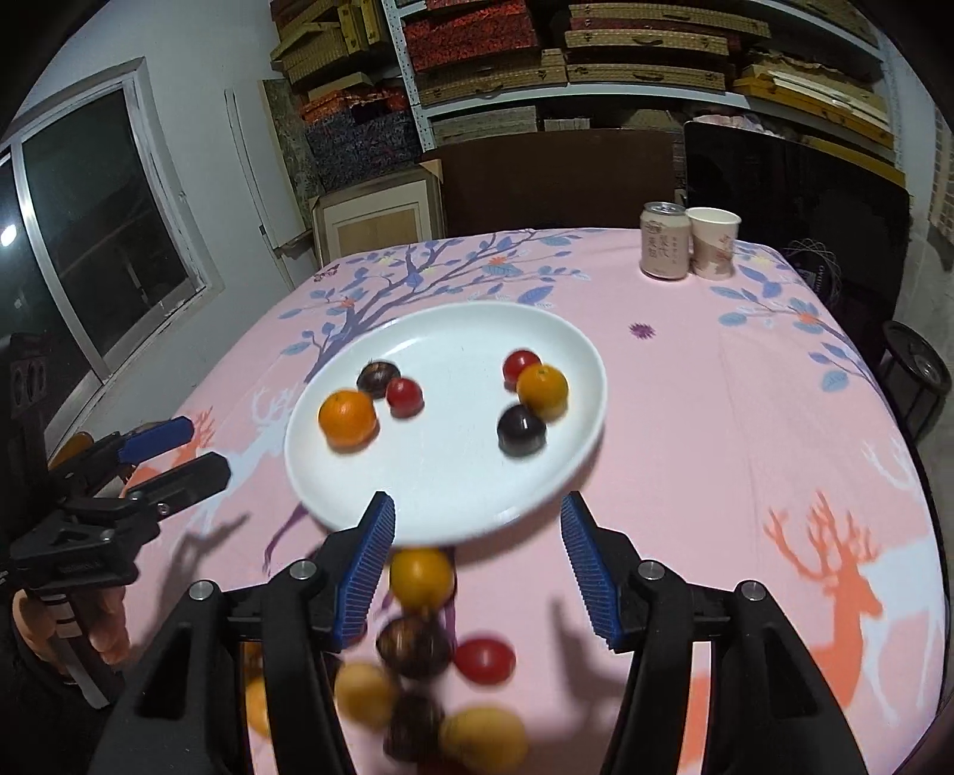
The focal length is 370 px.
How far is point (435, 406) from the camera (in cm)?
30.6
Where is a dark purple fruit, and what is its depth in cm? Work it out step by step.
Location: (522, 431)
Opposite edges: (521, 404), (521, 456)
Span in pixels = 456 - 404 = 52 px
Real span: about 3.5 cm
Distance from the camera = focal length * real span / span in pixels = 370 * 3.5 / 52 = 24.9 cm
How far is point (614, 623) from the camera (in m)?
0.06
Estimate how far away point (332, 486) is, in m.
0.26
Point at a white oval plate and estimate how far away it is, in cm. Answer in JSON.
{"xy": [445, 472], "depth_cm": 25.5}
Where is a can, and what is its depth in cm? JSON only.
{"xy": [663, 222], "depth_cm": 35.3}
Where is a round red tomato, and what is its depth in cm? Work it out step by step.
Location: (518, 359)
Opposite edges: (504, 379), (531, 351)
Span in pixels = sqrt((531 - 504)^2 + (379 - 351)^2) = 39 px
Real span: about 3.1 cm
Distance from the camera = focal length * real span / span in pixels = 370 * 3.1 / 39 = 29.4 cm
